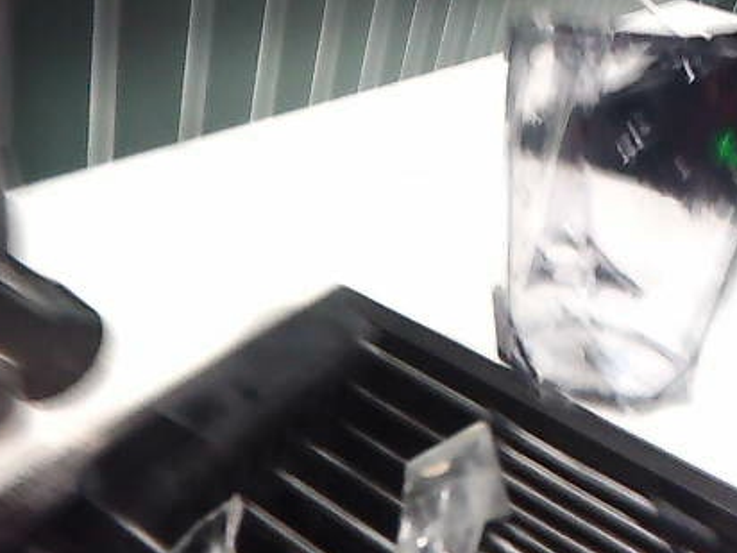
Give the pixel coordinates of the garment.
I don't see any garment in this image.
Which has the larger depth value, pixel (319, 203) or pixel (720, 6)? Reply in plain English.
That would be pixel (720, 6).
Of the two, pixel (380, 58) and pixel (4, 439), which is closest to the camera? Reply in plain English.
Pixel (4, 439), it seems.
